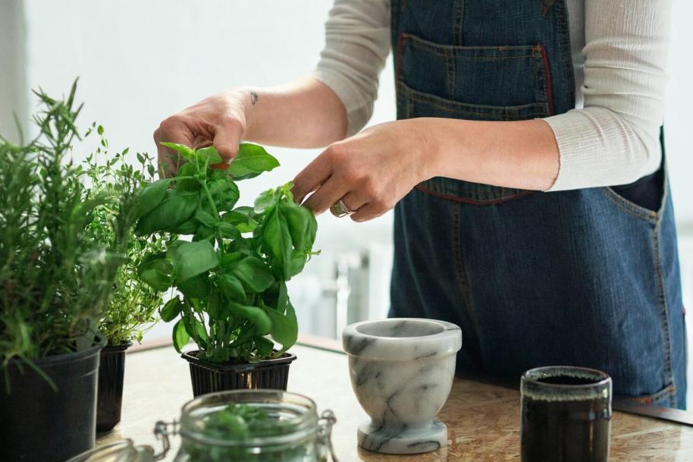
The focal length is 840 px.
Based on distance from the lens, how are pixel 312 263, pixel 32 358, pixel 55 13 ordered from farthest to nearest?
1. pixel 312 263
2. pixel 55 13
3. pixel 32 358

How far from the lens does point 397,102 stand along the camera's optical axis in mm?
1338

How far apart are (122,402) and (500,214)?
1.83 ft

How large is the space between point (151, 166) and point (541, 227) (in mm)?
552

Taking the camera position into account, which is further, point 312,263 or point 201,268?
point 312,263

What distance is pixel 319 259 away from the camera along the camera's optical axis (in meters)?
2.51

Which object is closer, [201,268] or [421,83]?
[201,268]

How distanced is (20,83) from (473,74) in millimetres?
1032

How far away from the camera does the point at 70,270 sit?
65cm

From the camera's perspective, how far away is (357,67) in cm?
137

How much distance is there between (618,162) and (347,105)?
0.48 m

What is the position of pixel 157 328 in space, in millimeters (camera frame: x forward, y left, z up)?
(2036, 462, -237)

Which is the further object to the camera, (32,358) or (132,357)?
(132,357)

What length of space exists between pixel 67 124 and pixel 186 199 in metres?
0.15

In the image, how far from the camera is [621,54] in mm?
1026

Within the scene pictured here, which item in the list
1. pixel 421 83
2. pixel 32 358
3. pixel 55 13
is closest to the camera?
pixel 32 358

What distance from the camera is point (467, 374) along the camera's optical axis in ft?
3.66

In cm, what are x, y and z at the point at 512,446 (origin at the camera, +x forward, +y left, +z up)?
(84, -16, -21)

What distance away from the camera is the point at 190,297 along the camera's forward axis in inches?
31.4

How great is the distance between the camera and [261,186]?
2275 millimetres

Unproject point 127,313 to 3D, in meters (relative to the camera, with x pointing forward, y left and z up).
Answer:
(0.86, 0.22, -0.08)

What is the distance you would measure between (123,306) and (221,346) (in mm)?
116

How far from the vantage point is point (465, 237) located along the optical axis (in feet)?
3.93
